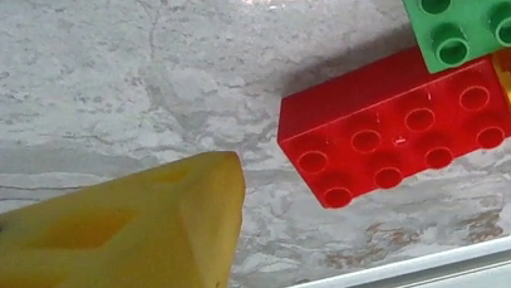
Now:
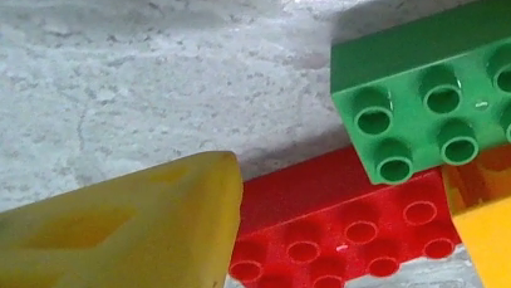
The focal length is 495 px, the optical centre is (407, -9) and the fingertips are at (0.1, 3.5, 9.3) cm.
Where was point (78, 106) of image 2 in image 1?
[151, 13]
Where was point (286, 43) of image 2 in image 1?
out of view
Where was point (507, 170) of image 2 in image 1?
out of view
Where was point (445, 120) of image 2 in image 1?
[497, 5]
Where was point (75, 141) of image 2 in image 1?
[147, 49]
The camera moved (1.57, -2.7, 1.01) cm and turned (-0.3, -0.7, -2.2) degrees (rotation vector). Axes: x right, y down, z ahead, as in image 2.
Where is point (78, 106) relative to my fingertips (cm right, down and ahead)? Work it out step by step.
Match in image 1: (151, 13)
Lens distortion: small
With the camera's turn undone = (151, 13) rotated by (0.3, 0.7, 2.2) degrees = (158, 1)
Parallax in y = 1 - 106 = -105 px
Pixels from centre = 1 - (-9) = 10 px
Depth = (focal length × move down - pixels from centre × move ahead) / parallax = (495 × (-2.7) - 10 × 1.01) / (-105) = (-1336.5 - 10.1) / (-105) = -1346.6 / (-105) = 12.8 cm
Right of the camera = (x - centre x) × depth / focal length = (78 - 407) × 12.8 / 495 = -8.5 cm
Down from the camera = (y - centre y) × depth / focal length = (106 - (-9)) × 12.8 / 495 = 3.0 cm
From the fingertips = (right, down, depth) - fingertips = (-8.5, 3.0, 12.8) - (0.1, 3.5, 9.3) = (-8.6, -0.5, 3.5) cm
Between the fingers? no
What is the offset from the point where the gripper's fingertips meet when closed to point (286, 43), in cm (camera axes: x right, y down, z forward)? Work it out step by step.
Match in image 1: out of view, so can't triangulate
Depth ≈ 12.4 cm
Right of the camera = (x - centre x) × depth / focal length = (286 - 407) × 12.4 / 495 = -3.0 cm
Down from the camera = (y - centre y) × depth / focal length = (43 - (-9)) × 12.4 / 495 = 1.3 cm
From the fingertips = (right, down, depth) - fingertips = (-3.0, 1.3, 12.4) - (0.1, 3.5, 9.3) = (-3.1, -2.2, 3.1) cm
Between the fingers? no
